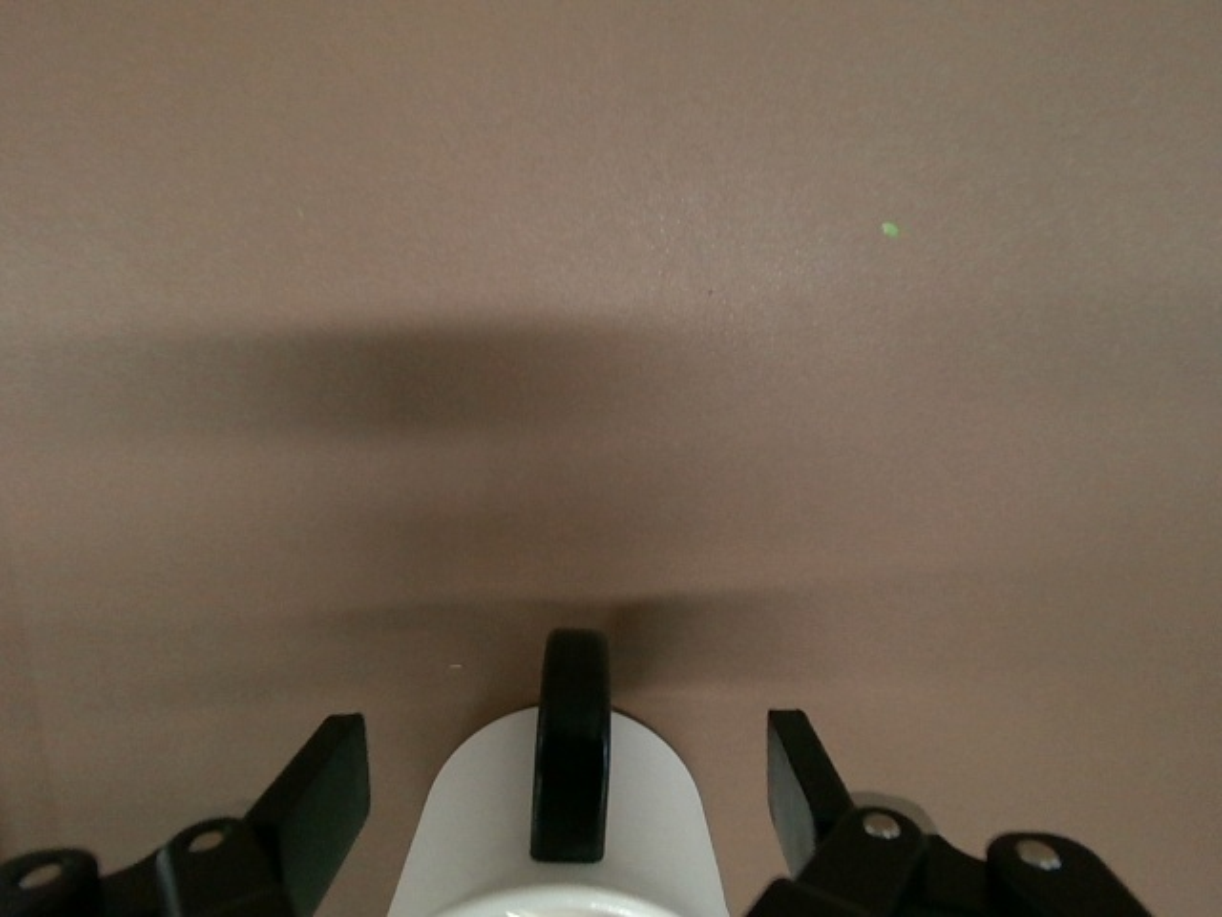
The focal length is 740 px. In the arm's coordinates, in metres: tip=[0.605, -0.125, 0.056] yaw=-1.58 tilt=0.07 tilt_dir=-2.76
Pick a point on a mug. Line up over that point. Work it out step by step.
Mug: at (480, 824)
Where the gripper would land: (568, 715)
Offset right in the picture ≈ -0.023 m
Offset up in the picture ≈ -0.032 m
Picture right, in the arm's axes = (cos(yaw), sin(yaw)) = (cos(-1.58), sin(-1.58)) = (-0.009, -1.000)
Picture up, in the arm's axes = (-sin(yaw), cos(yaw)) = (1.000, -0.009)
Move = offset right * picture right + offset up * picture up = -0.023 * (-0.009, -1.000) + (-0.032) * (1.000, -0.009) = (-0.032, 0.023) m
New position = tip + move = (0.605, -0.125) + (-0.032, 0.023) = (0.573, -0.102) m
Distance to move = sqrt((-0.032)^2 + 0.023^2) = 0.039 m
Lined up to begin with (within 0.02 m)? 0.039 >= 0.02, so no
